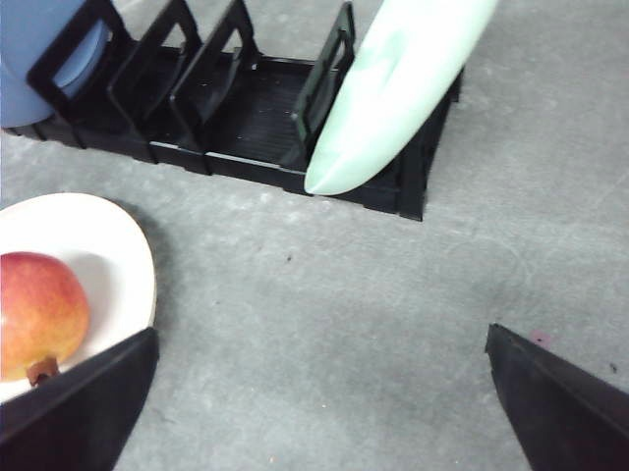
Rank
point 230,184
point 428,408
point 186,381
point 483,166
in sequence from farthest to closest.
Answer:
point 230,184
point 483,166
point 186,381
point 428,408

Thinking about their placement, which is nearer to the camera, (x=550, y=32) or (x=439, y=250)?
(x=439, y=250)

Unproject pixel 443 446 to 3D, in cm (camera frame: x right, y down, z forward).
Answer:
(6.2, 11.0, 23.1)

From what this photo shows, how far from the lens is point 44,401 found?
0.083 m

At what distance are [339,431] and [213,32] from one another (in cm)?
26.6

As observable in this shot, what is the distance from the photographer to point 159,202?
13.60 inches

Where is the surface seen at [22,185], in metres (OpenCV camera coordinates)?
(-0.259, -0.042, 0.385)

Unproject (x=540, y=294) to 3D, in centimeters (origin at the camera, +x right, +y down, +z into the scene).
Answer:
(12.4, 3.5, 25.6)

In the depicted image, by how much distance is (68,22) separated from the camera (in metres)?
0.350

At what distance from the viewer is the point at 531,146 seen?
30.2 cm

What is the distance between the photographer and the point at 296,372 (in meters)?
0.264

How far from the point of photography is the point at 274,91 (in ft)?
1.214

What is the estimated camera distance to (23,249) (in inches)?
13.72

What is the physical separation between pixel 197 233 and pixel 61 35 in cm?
19.0

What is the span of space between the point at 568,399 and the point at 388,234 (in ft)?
0.691

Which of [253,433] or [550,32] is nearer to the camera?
[253,433]

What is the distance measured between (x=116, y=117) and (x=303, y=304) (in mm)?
242

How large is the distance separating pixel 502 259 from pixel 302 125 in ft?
0.479

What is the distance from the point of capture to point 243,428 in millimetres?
255

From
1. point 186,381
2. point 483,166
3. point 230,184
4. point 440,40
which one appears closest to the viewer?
point 440,40

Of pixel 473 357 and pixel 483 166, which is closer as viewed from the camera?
pixel 473 357

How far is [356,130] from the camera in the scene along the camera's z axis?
0.187 metres

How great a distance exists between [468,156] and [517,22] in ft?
0.451
